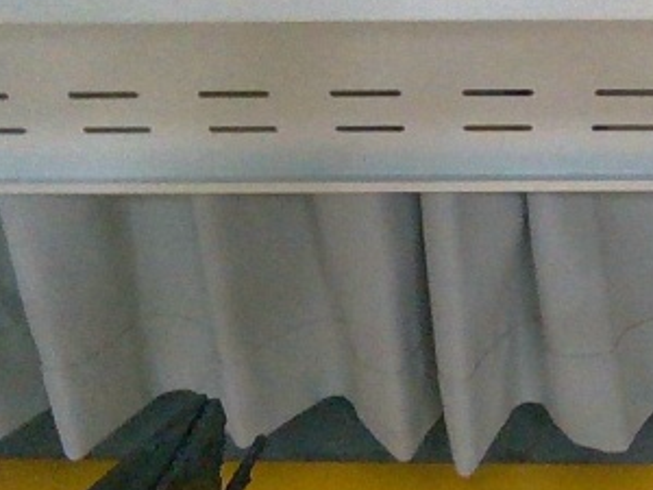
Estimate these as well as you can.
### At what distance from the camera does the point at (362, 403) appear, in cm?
80.3 cm

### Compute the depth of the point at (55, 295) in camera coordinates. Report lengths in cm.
77.2 cm

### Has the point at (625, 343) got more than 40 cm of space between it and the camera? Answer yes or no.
yes

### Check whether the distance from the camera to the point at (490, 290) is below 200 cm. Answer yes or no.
yes

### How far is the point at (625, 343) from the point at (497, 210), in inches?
7.1 in

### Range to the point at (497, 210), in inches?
26.9 in

